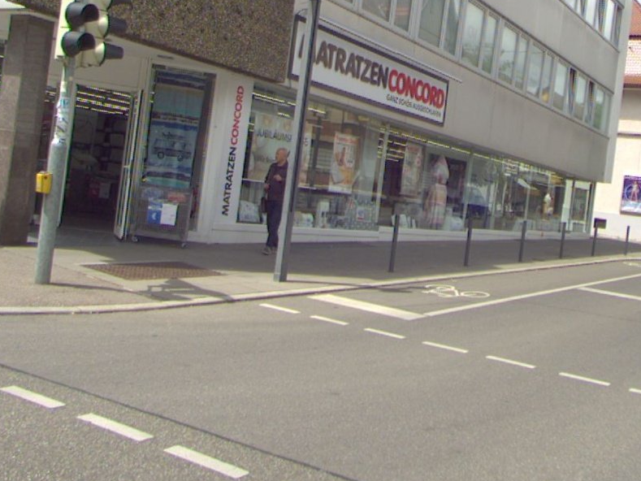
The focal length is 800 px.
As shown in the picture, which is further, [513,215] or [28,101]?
[513,215]

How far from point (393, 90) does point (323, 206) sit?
2.92 metres

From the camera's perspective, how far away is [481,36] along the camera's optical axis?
20434mm

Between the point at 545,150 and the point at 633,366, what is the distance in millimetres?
17896

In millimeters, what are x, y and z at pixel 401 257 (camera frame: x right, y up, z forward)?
(1595, -319, 15559)

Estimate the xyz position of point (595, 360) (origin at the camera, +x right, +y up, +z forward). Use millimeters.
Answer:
(2844, -1190, 8190)

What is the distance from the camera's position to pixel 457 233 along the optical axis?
21.3 m

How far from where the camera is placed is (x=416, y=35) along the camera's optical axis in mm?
17523

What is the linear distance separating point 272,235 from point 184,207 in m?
1.49

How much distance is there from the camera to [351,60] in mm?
15413

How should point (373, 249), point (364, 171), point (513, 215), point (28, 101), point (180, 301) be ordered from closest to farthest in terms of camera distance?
1. point (180, 301)
2. point (28, 101)
3. point (373, 249)
4. point (364, 171)
5. point (513, 215)

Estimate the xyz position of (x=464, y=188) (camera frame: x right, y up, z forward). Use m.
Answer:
(4.39, 1.52, 24.06)

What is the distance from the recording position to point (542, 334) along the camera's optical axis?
937 cm

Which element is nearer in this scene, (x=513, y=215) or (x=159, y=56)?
(x=159, y=56)

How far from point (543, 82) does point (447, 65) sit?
6.88 meters

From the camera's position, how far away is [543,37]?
23841 mm

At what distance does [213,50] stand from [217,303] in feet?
15.2

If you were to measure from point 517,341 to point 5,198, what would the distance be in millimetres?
6592

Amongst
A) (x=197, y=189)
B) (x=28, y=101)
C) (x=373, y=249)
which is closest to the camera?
(x=28, y=101)

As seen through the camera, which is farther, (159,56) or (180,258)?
(159,56)

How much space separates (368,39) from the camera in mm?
15227

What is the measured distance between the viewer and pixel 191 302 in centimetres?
867

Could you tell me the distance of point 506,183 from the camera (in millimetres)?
28598
